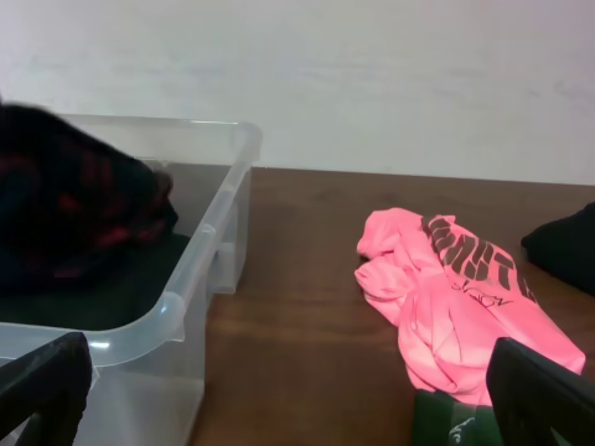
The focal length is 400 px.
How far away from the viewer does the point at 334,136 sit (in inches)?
23.41

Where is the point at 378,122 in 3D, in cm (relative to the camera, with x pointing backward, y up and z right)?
(-57.9, 14.5, 11.6)

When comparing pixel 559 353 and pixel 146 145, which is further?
pixel 146 145

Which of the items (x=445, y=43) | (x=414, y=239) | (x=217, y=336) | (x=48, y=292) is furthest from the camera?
(x=445, y=43)

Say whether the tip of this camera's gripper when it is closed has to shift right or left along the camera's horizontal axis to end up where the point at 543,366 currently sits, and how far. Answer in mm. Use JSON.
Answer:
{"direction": "right", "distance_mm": 51}

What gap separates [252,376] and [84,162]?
197 mm

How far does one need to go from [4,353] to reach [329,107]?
0.503m

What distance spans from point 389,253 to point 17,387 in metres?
0.337

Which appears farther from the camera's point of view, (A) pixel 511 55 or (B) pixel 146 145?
(A) pixel 511 55

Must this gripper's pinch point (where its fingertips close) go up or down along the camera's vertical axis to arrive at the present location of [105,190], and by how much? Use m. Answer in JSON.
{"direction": "up", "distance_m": 0.059}

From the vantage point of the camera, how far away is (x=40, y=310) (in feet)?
0.828

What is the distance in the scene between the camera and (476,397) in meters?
0.262

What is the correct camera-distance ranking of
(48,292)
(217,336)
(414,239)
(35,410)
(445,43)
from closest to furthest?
(35,410) → (48,292) → (217,336) → (414,239) → (445,43)

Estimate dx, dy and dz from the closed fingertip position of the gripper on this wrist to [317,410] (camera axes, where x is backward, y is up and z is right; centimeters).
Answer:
(-17.7, -9.2, 1.6)

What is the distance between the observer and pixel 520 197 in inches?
22.11

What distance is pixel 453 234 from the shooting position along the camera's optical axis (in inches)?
15.09

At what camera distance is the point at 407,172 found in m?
0.616

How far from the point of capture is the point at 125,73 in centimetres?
56.7

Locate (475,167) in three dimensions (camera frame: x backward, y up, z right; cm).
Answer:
(-60.4, 8.3, 26.5)

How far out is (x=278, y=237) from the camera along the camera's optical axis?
0.455m

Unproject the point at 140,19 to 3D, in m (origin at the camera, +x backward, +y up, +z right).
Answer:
(-0.530, 0.274, -0.210)

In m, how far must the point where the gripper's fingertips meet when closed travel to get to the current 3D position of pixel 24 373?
0.053

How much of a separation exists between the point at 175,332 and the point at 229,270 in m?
0.199

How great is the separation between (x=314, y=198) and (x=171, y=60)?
278 mm

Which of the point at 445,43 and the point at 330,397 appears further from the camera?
the point at 445,43

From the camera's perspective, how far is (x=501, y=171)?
605 millimetres

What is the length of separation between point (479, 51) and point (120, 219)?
1.592ft
